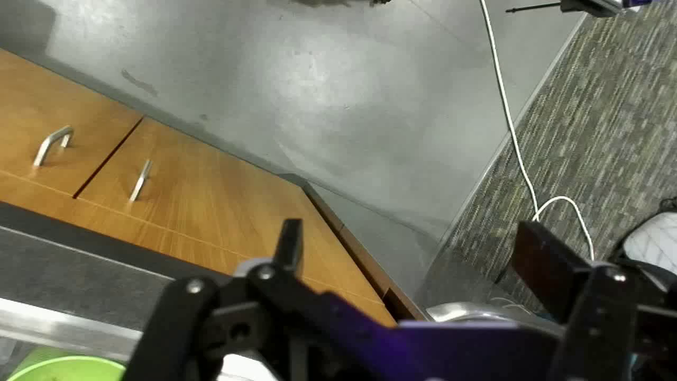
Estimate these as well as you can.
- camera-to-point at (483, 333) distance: 0.093m
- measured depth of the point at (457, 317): 0.550m
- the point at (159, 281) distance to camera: 0.329m
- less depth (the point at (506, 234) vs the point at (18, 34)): the point at (18, 34)
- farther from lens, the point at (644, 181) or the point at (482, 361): the point at (644, 181)
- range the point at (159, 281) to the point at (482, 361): 0.308m
